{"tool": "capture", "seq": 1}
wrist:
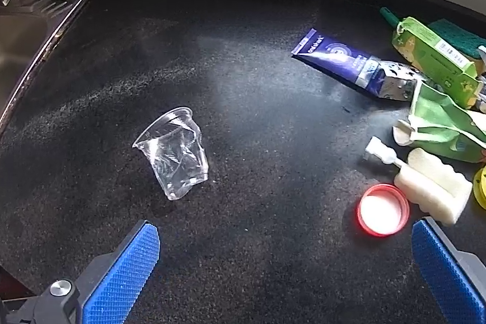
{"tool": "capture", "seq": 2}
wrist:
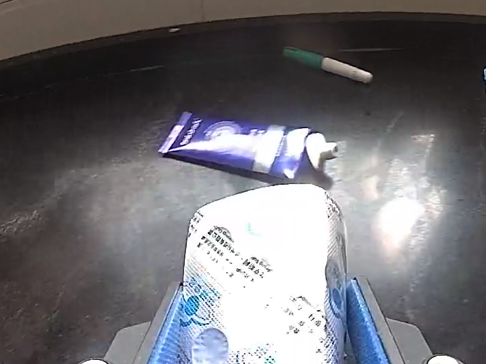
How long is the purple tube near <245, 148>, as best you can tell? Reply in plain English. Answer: Roughly 14.6 centimetres at its longest.
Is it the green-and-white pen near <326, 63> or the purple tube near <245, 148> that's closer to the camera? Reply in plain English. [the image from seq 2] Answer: It looks like the purple tube is nearer.
